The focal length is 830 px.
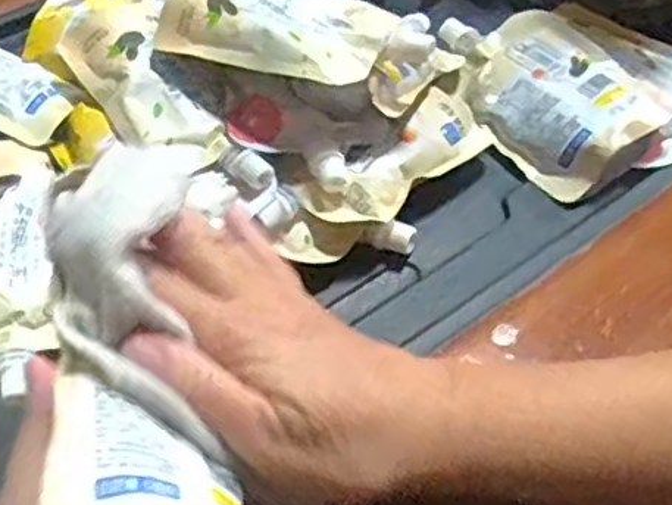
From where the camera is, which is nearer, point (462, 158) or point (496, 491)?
point (496, 491)

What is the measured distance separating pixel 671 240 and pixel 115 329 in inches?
12.09

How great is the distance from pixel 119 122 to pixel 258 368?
0.21 meters

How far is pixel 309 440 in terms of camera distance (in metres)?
0.29

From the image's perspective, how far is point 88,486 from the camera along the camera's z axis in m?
0.24

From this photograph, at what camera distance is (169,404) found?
0.913ft

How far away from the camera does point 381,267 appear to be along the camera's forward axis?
45.8 centimetres

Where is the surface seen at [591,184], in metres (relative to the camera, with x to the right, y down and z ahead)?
(0.141, -0.038, 0.479)

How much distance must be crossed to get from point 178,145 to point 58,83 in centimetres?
9.7

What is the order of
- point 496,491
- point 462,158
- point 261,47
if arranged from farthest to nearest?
point 462,158 → point 261,47 → point 496,491

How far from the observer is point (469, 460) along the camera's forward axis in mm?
296

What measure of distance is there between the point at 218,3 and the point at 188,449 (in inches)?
10.71

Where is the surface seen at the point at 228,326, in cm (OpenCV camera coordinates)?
(-3.9, 2.6, 30.1)

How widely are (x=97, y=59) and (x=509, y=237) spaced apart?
0.25m

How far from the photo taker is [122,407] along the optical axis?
26.4 centimetres

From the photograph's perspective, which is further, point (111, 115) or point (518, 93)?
point (518, 93)

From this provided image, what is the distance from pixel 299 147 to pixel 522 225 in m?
0.13

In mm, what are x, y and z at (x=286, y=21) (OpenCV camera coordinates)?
(-27, -126, 447)

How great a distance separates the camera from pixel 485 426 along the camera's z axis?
30.0 cm

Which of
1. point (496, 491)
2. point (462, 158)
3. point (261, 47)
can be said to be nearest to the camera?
point (496, 491)

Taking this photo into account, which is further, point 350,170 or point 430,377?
point 350,170

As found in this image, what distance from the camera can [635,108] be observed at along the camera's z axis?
48.6 centimetres

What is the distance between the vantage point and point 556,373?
12.50 inches
